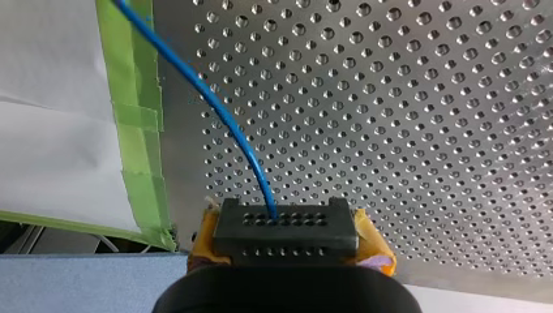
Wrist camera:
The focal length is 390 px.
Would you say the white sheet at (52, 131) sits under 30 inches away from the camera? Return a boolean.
true

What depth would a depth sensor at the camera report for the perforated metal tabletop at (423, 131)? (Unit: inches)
12.9 inches

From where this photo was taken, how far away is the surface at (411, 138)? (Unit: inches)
13.2 inches

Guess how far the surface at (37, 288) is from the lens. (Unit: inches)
20.6 inches

